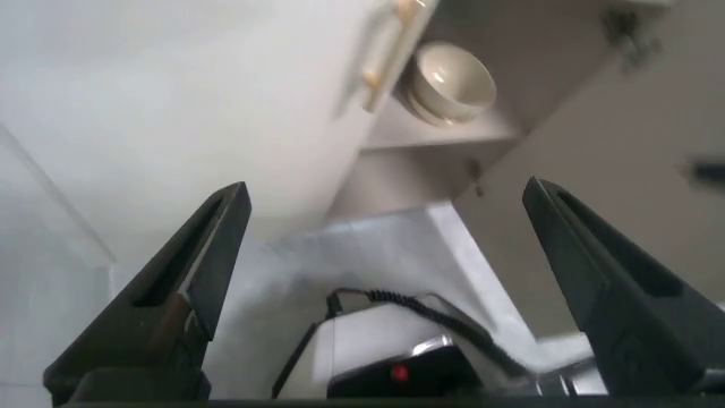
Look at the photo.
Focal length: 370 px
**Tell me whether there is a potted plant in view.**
No, none is visible.

**Tell me the distance from the viewpoint to the point near (454,83). I need it in centimetres.**
73.8

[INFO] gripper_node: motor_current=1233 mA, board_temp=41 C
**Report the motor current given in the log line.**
The motor current is 1233 mA.

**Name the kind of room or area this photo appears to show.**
A kitchen counter and cupboard area

**What's the distance from my viewpoint to point (122,137) in centimetres?**
38.9

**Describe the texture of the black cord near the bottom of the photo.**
Part of the black cord is tightly coiled like a spring.

